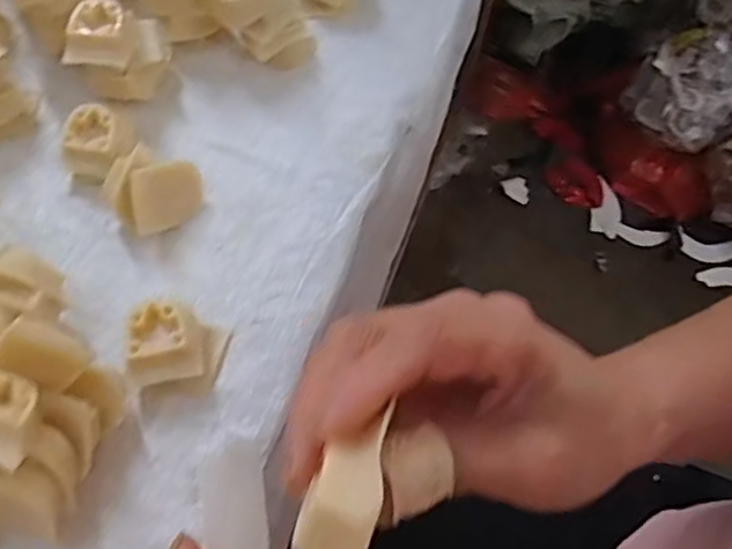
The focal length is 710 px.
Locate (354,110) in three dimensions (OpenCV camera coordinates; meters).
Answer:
(-0.008, -0.108, 0.459)

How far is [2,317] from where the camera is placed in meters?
0.345

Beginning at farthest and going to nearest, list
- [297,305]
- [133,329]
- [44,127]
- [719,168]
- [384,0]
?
1. [719,168]
2. [384,0]
3. [44,127]
4. [297,305]
5. [133,329]

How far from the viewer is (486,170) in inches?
51.31

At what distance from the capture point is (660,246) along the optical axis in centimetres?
125.4

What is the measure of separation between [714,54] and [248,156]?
3.213 ft

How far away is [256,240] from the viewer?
0.422 meters

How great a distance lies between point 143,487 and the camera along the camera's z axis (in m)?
0.356

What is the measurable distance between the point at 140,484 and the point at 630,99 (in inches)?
44.51

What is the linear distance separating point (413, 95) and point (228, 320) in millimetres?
196

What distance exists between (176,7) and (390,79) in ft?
0.490

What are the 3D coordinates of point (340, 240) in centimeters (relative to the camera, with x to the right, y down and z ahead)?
(-1.5, -2.0, 42.2)

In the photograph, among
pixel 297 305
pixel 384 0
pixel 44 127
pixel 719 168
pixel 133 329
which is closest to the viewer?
pixel 133 329

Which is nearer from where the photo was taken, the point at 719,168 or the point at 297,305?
the point at 297,305

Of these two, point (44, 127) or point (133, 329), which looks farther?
point (44, 127)

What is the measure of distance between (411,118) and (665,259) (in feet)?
3.033

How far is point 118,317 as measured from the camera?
399 mm

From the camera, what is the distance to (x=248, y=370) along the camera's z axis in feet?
1.257

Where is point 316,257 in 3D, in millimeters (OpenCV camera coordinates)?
(-29, -11, 416)

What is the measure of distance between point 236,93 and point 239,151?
4.7 cm

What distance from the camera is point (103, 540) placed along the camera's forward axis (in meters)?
0.344

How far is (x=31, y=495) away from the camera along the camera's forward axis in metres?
0.309
